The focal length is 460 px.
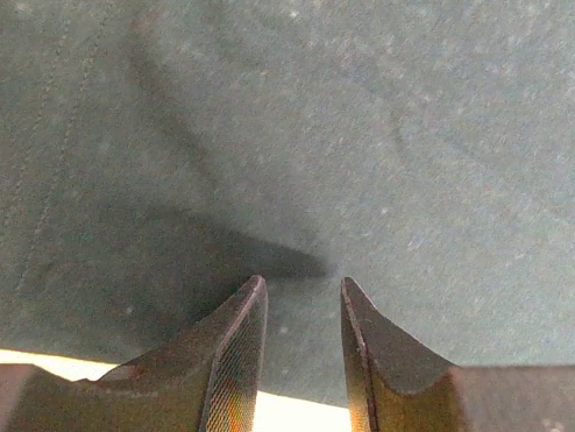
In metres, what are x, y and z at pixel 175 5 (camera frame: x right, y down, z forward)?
(-0.028, -0.053, 0.117)

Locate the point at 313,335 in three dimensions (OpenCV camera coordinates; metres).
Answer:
(0.010, 0.045, 0.169)

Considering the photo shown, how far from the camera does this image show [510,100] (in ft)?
0.513

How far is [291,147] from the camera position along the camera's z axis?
0.139 meters

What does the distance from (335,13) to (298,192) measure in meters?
0.053

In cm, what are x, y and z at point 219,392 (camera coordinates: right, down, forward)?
(-1.3, 3.3, 8.5)

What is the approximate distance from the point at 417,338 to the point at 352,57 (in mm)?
116

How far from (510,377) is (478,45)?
139mm

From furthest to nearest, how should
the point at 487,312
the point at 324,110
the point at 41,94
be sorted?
the point at 487,312, the point at 324,110, the point at 41,94

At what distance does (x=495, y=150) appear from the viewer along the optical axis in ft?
0.533

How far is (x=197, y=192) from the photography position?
0.136 m

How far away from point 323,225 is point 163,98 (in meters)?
0.063

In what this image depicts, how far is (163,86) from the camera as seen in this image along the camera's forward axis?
123 millimetres

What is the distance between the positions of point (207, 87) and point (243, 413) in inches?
3.34

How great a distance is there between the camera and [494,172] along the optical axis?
0.544 ft

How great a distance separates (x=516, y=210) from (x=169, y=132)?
135 millimetres

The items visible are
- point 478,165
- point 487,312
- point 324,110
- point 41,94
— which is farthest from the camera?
point 487,312

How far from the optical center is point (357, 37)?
133mm

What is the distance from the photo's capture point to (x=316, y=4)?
12.6 cm

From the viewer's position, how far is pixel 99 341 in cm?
14.3

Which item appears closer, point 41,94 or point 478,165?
point 41,94

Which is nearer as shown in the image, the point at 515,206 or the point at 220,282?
the point at 220,282

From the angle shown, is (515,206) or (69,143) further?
(515,206)
